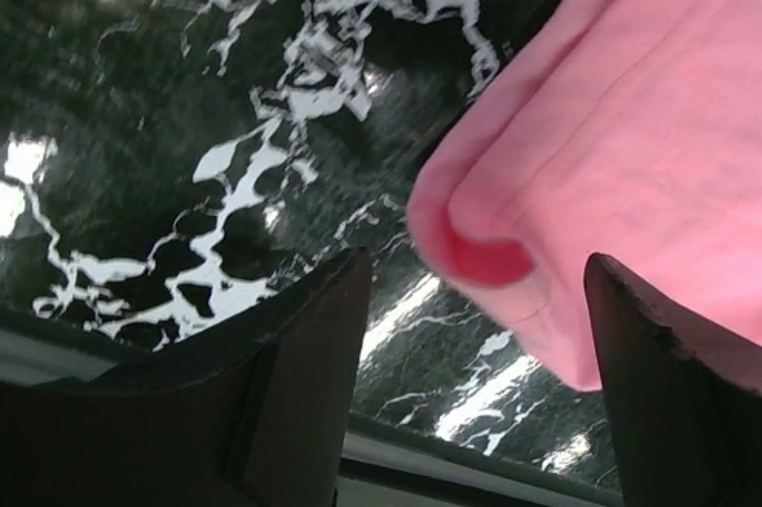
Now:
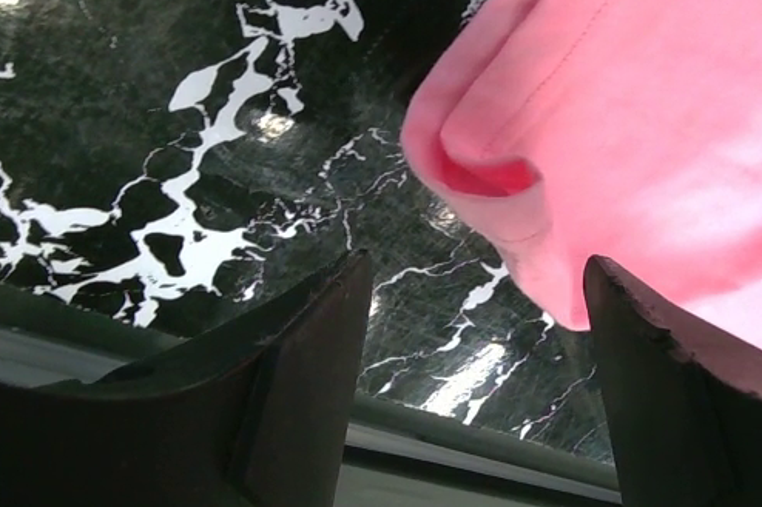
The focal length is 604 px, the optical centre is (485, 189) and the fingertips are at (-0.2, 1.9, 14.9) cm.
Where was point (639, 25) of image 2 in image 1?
[651, 102]
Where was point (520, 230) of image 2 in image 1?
[527, 304]
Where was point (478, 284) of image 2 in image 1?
[494, 332]
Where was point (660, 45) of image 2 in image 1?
[675, 120]
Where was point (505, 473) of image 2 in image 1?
[528, 496]
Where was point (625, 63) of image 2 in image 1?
[637, 138]
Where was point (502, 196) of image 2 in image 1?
[508, 267]
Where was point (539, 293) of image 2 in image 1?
[549, 358]
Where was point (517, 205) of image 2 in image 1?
[524, 276]
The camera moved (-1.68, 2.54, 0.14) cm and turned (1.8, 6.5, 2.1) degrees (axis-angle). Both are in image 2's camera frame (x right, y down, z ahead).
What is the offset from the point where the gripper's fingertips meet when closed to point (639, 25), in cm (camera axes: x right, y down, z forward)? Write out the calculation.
Same point in image 1: (651, 102)
Lens distortion: small
With the camera's turn undone = (651, 102) rotated by (-1.8, -6.5, -2.1) degrees = (576, 119)
Shift in y = 119 − 25 = 94 px
Pixels from centre = 119 − 189 = -70 px
Depth = (focal length × move down − pixels from centre × move ahead) / shift = (604 × 2.54 − (-70) × 0.14) / 94 = (1534.16 − (-9.8)) / 94 = 1543.96 / 94 = 16.4 cm
Right of the camera = (x − centre x) × depth / focal length = (639 − 485) × 16.4 / 604 = 4.2 cm
Down from the camera = (y − centre y) × depth / focal length = (25 − 189) × 16.4 / 604 = -4.5 cm
From the fingertips = (right, down, depth) − fingertips = (4.2, -4.5, 16.4) − (-0.2, 1.9, 14.9) = (4.4, -6.4, 1.5) cm
Between the fingers? no
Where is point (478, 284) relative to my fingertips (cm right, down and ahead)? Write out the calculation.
Same point in image 1: (494, 332)
Lens distortion: small
With the camera's turn undone = (494, 332) rotated by (-1.8, -6.5, -2.1) degrees = (431, 354)
Shift in y = 354 − 284 = 70 px
Pixels from centre = 354 − 189 = 165 px
Depth = (focal length × move down − pixels from centre × move ahead) / shift = (604 × 2.54 − 165 × 0.14) / 70 = (1534.16 − 23.1) / 70 = 1511.06 / 70 = 21.6 cm
Right of the camera = (x − centre x) × depth / focal length = (478 − 485) × 21.6 / 604 = -0.3 cm
Down from the camera = (y − centre y) × depth / focal length = (284 − 189) × 21.6 / 604 = 3.4 cm
From the fingertips = (right, down, depth) − fingertips = (-0.3, 3.4, 21.6) − (-0.2, 1.9, 14.9) = (-0.1, 1.5, 6.7) cm
Between the fingers? no
